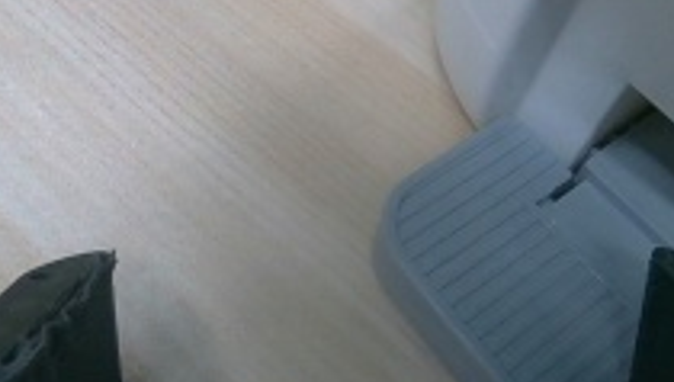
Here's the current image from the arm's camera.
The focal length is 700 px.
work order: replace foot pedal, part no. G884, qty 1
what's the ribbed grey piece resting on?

a light wood-look surface

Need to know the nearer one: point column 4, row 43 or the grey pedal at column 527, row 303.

The grey pedal at column 527, row 303.

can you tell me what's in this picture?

a close-up of a pale wood-grain surface with a grey ribbed plastic piece attached to a lighter body on the right, and dark gripper fingertips at the bottom corners.

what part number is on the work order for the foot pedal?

the part number is G884.

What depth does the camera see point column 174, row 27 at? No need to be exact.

~6 inches.

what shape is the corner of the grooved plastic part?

rounded

